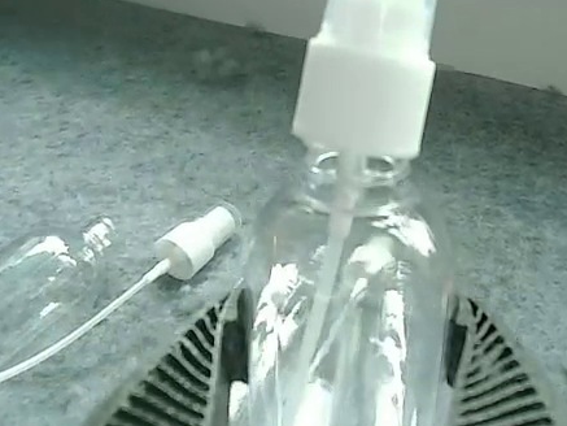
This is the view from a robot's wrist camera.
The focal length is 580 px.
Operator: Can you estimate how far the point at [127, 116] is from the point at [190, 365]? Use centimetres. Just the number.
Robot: 31.5
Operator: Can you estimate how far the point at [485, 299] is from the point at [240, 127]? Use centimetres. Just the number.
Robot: 19.2
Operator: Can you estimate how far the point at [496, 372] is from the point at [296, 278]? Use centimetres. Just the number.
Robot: 3.8
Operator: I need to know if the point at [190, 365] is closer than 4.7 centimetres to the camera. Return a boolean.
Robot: False
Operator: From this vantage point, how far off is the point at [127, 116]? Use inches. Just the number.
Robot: 15.4
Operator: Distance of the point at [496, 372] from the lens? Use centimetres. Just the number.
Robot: 9.9
